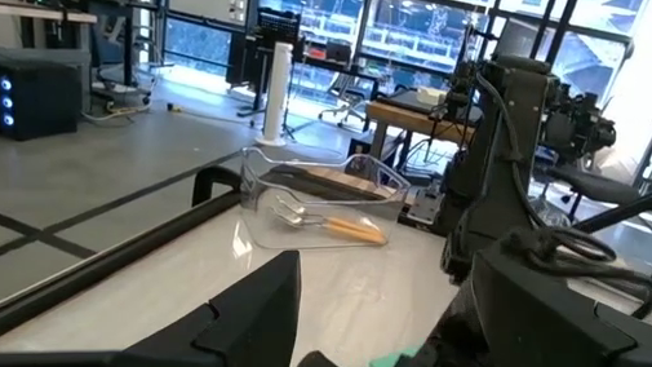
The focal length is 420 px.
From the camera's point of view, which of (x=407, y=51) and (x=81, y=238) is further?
(x=407, y=51)

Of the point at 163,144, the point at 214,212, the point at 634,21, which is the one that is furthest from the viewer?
the point at 634,21

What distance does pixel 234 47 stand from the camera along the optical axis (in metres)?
4.918

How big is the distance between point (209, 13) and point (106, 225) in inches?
139.12

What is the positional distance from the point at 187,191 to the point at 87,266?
2265mm

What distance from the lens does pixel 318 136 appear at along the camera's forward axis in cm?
415.1

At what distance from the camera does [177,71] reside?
5185mm

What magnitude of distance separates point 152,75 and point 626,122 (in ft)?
16.635

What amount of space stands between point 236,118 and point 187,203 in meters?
1.999

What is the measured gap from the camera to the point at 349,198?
824 mm

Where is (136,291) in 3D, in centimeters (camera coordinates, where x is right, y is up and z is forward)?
(-21.0, -12.0, 47.0)

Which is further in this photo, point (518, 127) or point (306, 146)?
point (306, 146)

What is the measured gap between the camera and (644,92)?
11.855 feet

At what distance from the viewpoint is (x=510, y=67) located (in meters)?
0.441

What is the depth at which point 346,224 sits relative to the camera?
69.8 cm

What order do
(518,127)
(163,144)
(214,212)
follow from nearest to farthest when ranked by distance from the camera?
(518,127)
(214,212)
(163,144)

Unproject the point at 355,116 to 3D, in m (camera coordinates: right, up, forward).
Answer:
(0.321, 0.704, 4.468)

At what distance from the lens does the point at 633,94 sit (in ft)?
12.060

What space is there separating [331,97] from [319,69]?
32.2cm

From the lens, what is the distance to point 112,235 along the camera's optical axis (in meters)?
2.055

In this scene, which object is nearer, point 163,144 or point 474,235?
point 474,235

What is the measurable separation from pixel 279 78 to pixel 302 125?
874 mm

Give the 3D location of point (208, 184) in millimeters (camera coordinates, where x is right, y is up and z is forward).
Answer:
(-210, -2, 762)
